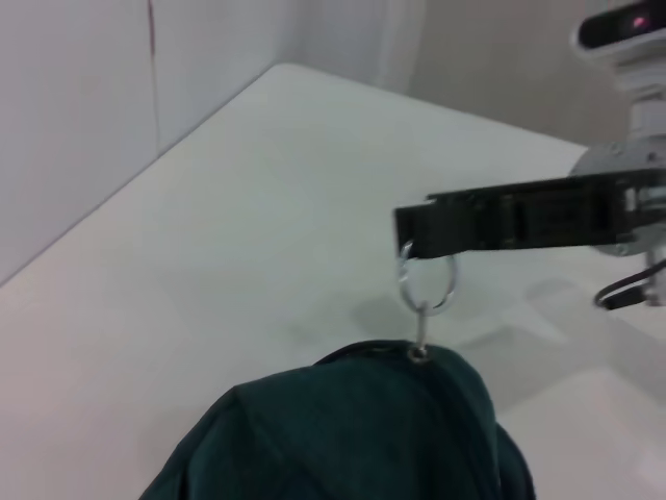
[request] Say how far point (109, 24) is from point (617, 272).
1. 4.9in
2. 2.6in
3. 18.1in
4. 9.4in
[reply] 3
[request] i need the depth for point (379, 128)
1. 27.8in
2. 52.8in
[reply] 1
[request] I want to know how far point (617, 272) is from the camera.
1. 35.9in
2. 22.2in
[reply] 2
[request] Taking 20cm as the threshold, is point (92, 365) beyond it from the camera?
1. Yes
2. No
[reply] 1
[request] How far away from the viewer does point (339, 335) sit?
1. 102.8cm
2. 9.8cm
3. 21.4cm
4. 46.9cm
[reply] 4
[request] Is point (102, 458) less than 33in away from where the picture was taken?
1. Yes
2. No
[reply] 1
